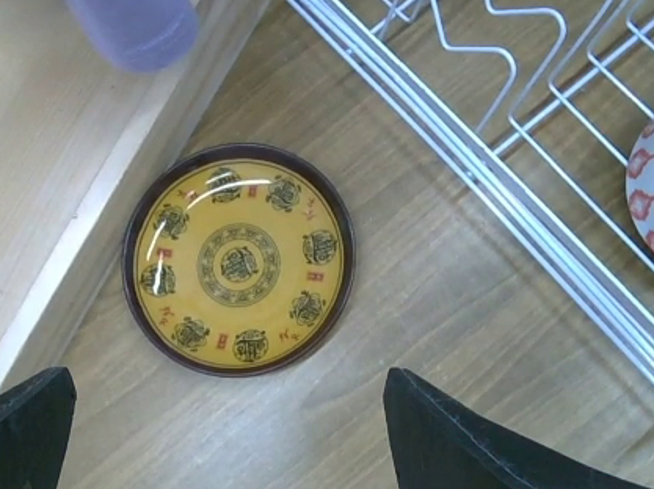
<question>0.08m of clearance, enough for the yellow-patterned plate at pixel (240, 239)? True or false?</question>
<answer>false</answer>
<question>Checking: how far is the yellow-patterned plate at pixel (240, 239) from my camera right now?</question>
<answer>40.4cm, roughly.</answer>
